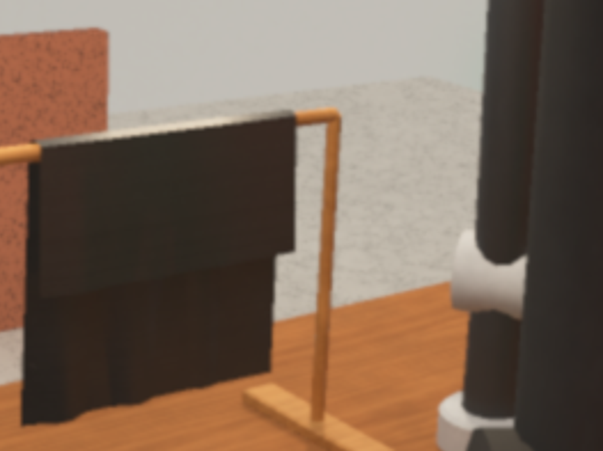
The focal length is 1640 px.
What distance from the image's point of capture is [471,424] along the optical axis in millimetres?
1238

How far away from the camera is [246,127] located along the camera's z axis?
3.804 ft

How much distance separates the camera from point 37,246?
1.103 metres

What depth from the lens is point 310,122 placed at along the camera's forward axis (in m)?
1.198

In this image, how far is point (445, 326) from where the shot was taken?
60.58 inches

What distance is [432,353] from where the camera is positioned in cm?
146.9

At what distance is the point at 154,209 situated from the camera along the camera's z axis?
112.7cm

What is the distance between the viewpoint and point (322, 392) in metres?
1.277
